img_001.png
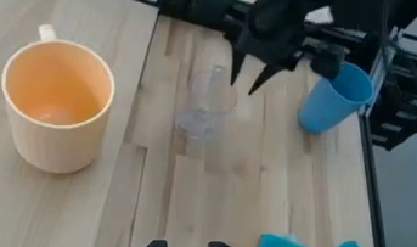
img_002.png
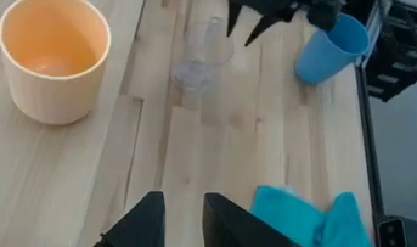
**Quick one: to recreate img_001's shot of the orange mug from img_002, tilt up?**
yes

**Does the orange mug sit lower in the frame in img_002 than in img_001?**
no

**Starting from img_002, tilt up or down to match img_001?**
up

